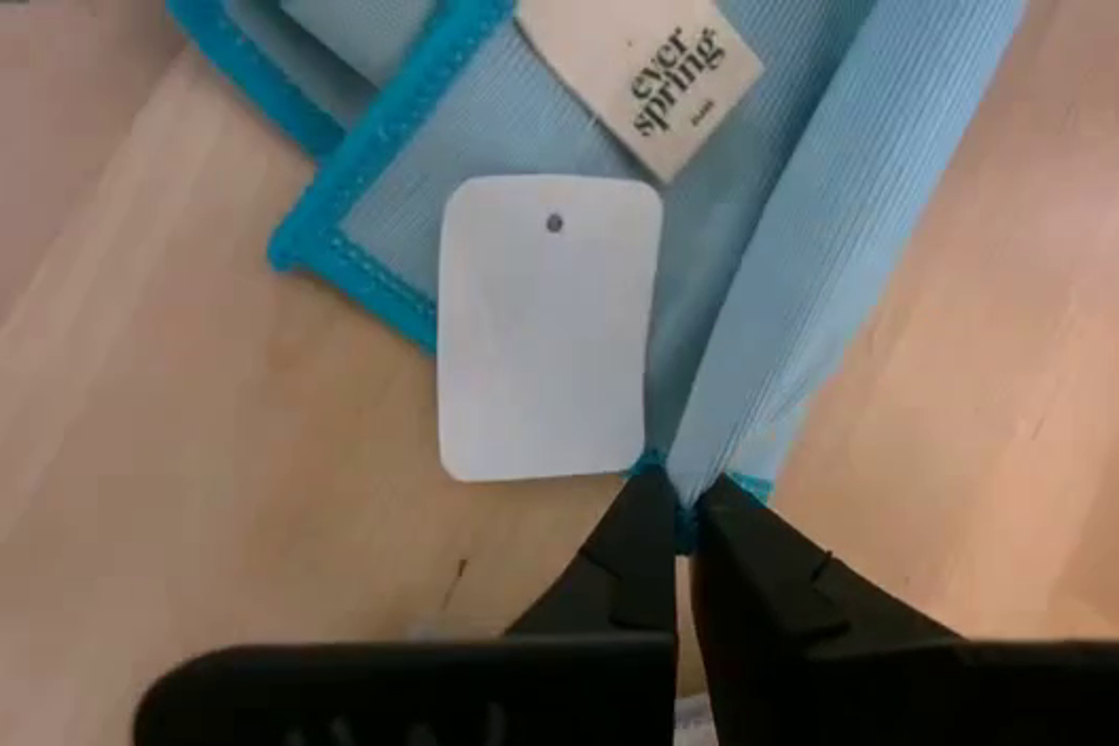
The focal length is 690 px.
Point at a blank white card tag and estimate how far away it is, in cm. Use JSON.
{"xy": [552, 236], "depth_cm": 11.7}
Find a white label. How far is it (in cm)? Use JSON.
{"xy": [655, 62], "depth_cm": 11.9}
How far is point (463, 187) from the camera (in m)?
0.110
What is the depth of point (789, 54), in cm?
12.8
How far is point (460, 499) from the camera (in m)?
0.115
